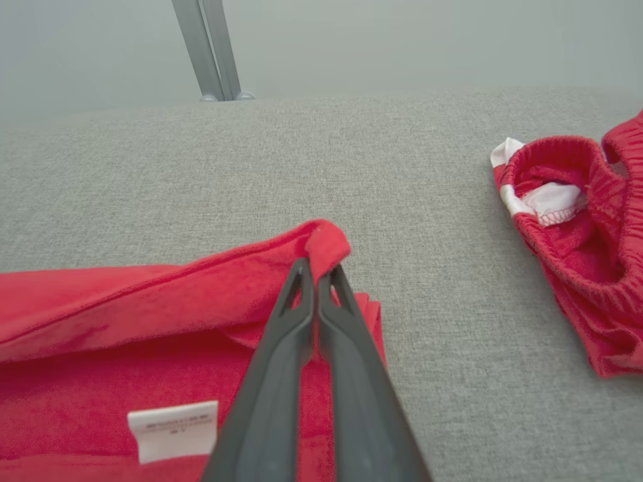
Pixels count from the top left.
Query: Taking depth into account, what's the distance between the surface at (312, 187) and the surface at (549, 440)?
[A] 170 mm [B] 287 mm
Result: A
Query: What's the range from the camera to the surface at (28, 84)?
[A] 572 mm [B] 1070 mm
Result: A
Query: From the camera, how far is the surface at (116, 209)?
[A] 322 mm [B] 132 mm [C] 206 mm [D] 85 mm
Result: C
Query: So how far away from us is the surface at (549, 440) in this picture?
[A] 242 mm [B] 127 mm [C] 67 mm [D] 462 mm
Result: B
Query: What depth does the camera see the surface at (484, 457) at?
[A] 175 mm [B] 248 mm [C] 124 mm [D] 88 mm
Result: C
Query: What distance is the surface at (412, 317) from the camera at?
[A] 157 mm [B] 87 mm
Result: A
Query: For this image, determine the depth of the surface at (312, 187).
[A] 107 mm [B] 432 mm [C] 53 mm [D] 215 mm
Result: D
